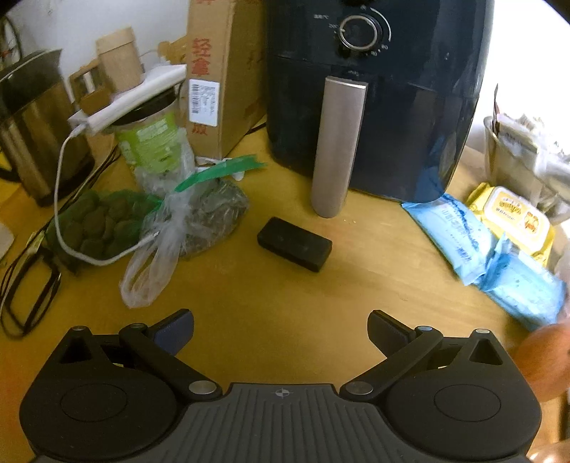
point 361,348 distance from viewpoint: 8 in
point 227,283 depth: 10 in
dist point 236,235 to point 254,178: 4 in
